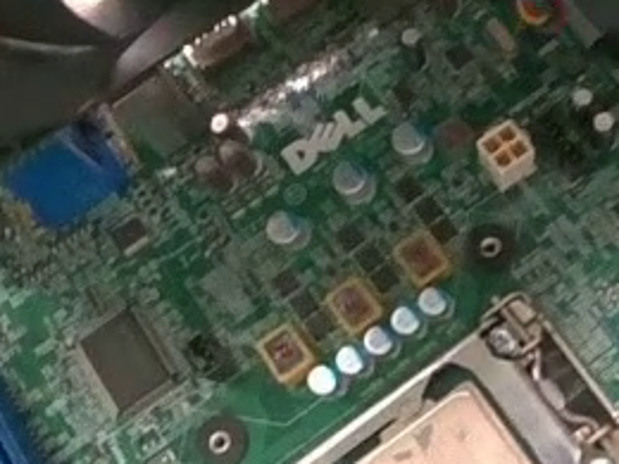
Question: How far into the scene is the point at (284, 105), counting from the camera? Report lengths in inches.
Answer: It's roughly 9 in from the lens.

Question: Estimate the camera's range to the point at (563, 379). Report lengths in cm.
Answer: The depth is 20 cm.

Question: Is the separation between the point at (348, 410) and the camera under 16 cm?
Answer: no

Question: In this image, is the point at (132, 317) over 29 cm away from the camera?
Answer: no

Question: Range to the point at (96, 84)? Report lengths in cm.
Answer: Depth: 19 cm.

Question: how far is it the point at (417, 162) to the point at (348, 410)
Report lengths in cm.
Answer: I get 6 cm.

